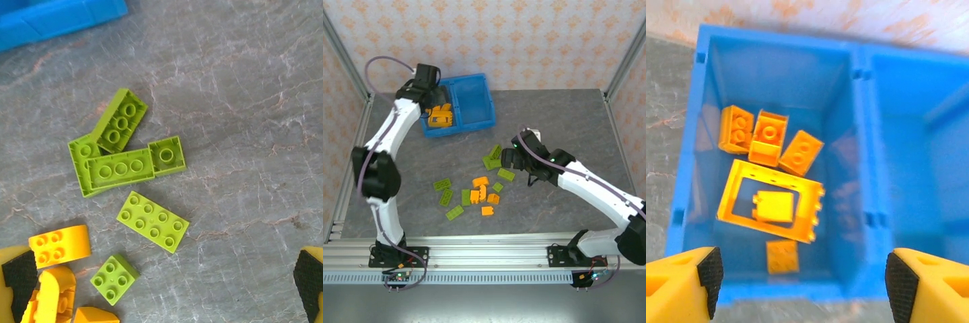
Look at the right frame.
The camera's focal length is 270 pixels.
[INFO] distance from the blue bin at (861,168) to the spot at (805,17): 19.5 centimeters.
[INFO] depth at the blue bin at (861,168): 22.0 centimeters.
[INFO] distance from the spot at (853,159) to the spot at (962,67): 16.7 centimeters.
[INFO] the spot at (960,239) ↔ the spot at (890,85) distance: 19.5 centimeters.
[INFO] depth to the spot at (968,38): 29.1 centimeters.
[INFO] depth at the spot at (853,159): 23.5 centimeters.
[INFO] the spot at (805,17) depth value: 30.2 centimeters.
